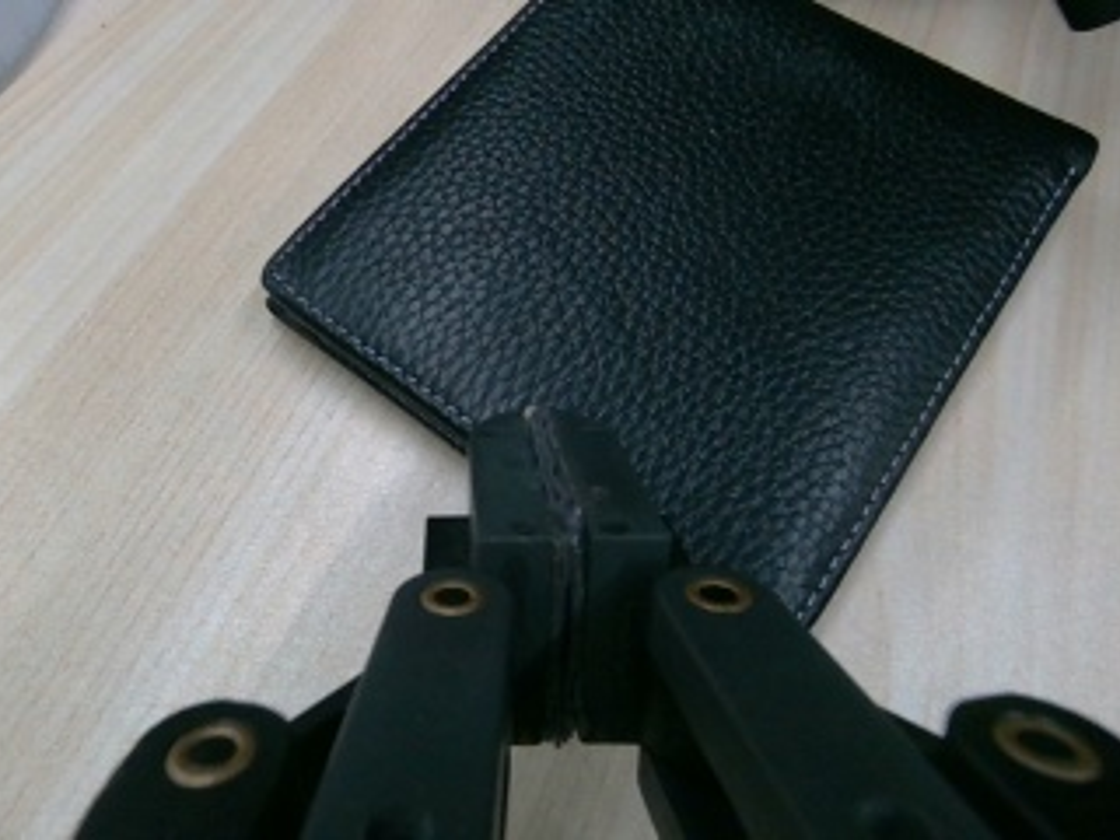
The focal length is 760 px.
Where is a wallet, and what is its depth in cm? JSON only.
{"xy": [684, 236], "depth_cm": 12.8}
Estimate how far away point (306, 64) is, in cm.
16.2
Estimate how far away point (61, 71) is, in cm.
16.1
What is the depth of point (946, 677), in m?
0.105
